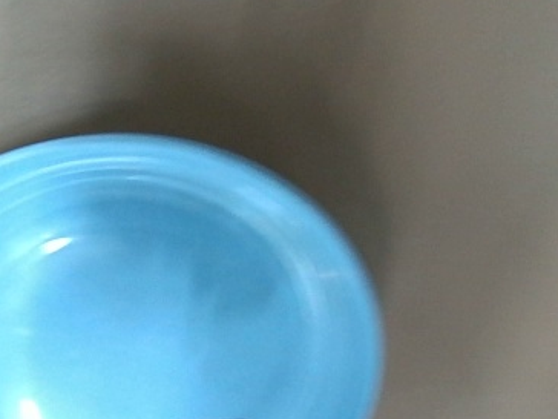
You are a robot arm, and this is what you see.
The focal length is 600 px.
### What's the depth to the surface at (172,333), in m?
0.229 m.

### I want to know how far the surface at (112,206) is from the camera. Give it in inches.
8.1 in.

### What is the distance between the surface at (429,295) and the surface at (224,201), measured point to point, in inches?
4.1 in.

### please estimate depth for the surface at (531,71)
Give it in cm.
23.4 cm.

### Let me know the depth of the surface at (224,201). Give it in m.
0.211 m.

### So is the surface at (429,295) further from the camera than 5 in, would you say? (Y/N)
Y.

